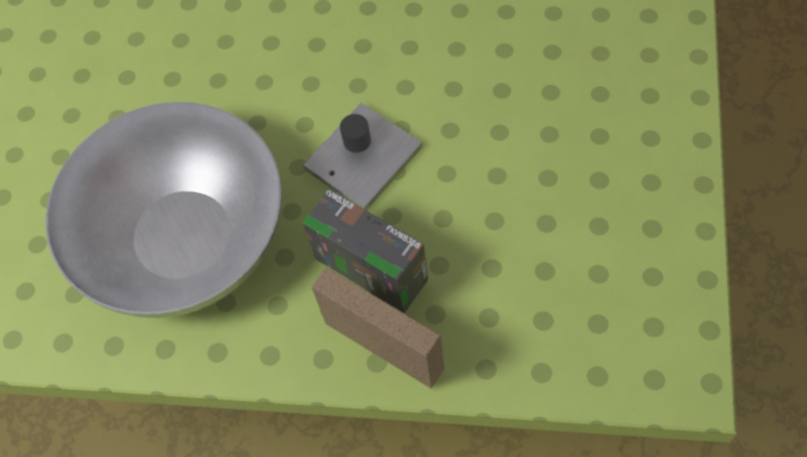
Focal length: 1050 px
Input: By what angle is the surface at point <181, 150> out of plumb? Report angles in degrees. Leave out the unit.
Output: 51
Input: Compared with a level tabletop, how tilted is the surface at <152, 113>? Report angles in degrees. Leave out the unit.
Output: 79
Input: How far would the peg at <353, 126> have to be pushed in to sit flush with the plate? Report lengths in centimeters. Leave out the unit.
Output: 2.4
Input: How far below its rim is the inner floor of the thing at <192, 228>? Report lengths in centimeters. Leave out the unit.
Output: 5.8
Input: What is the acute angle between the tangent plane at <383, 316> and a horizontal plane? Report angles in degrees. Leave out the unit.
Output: 0
